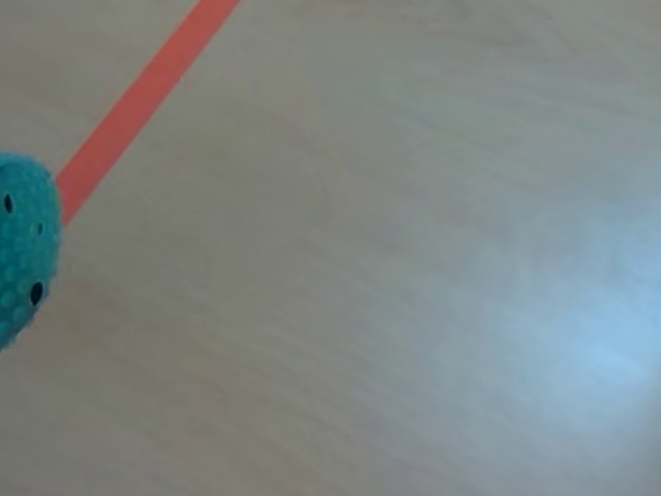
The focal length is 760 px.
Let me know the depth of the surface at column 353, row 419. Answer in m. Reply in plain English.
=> The range from the camera to the surface at column 353, row 419 is 0.332m.
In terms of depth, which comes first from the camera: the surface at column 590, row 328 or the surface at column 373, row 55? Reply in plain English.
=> From the camera's viewpoint, the closer of the surface at column 590, row 328 and the surface at column 373, row 55 is the surface at column 590, row 328.
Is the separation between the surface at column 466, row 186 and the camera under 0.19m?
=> no
